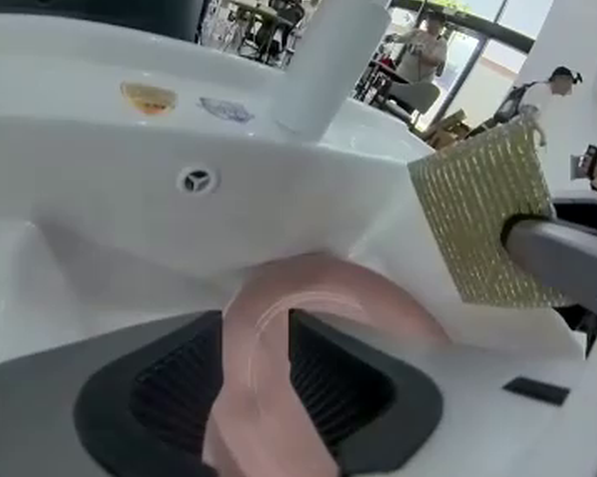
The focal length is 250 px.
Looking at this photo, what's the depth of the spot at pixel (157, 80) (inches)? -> The camera is 5.4in from the spot at pixel (157, 80).
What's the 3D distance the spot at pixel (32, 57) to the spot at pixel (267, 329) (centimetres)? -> I get 28.7cm.
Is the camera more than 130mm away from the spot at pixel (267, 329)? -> yep
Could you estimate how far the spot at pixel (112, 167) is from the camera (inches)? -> Its depth is about 4.4in.
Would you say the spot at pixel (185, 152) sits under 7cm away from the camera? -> nope
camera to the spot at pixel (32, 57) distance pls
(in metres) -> I'd estimate 0.079m.
